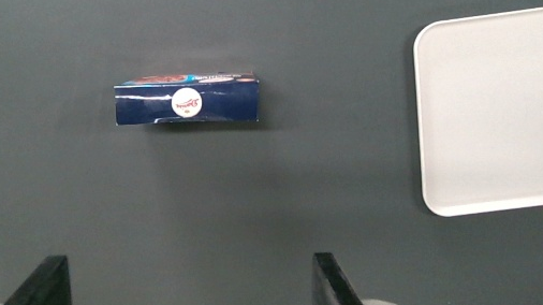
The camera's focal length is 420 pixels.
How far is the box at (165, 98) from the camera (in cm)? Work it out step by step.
Physical size: about 15.1 cm
Opposite edges: (115, 100), (257, 96)
Size in pixels = sqrt((257 - 115)^2 + (100 - 96)^2) = 142 px
Depth = focal length * physical size / size in pixels = 420 * 15.1 / 142 = 44.7 cm
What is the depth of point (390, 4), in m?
0.538
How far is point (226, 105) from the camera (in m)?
0.437
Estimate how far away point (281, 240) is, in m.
0.592
